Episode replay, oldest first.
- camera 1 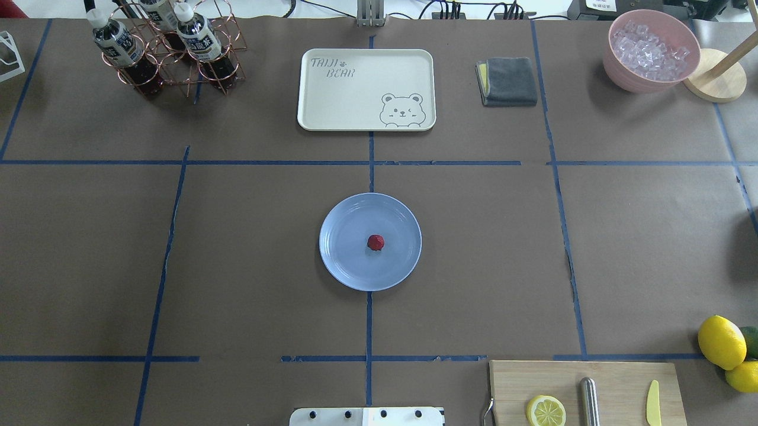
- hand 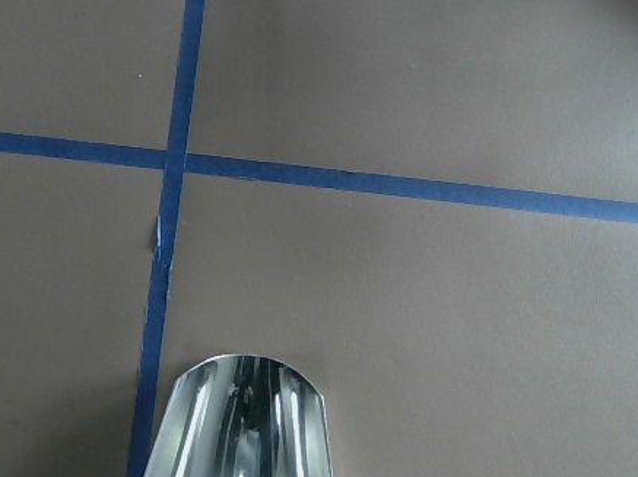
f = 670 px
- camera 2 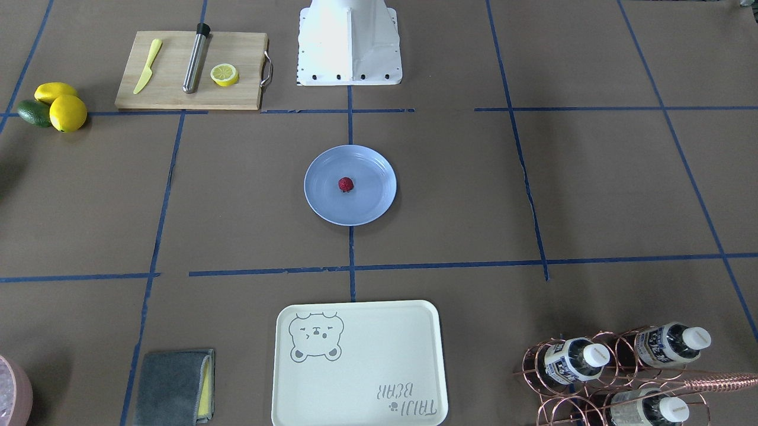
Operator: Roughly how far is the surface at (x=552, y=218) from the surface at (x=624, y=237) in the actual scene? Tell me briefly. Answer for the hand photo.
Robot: They're about 1.5 inches apart.
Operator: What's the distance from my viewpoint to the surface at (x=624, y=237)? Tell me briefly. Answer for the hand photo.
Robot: 14.0 inches from the camera.
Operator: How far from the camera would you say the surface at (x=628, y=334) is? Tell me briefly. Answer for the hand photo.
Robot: The depth is 13.9 inches.
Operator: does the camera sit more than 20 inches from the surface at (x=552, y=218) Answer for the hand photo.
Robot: No.
